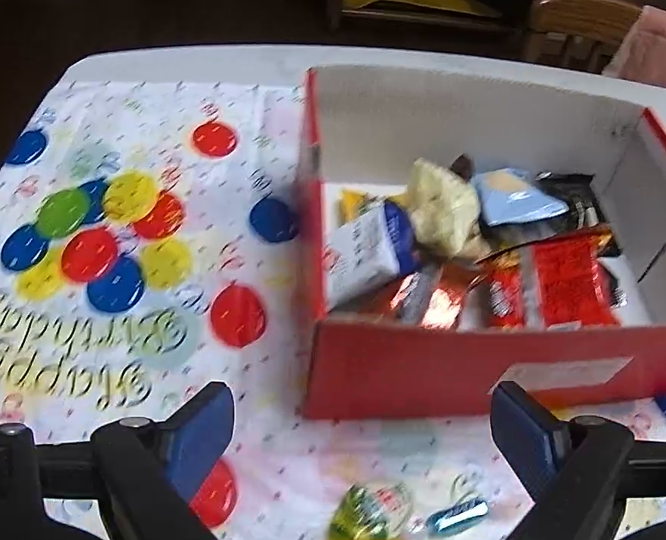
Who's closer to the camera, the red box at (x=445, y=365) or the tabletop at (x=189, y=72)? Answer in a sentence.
In this photo, of the red box at (x=445, y=365) and the tabletop at (x=189, y=72), the one closer to the camera is the red box.

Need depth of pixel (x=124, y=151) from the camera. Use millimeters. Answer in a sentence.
From where the picture was taken, pixel (x=124, y=151) is about 453 millimeters away.

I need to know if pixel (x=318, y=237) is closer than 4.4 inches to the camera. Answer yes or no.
no

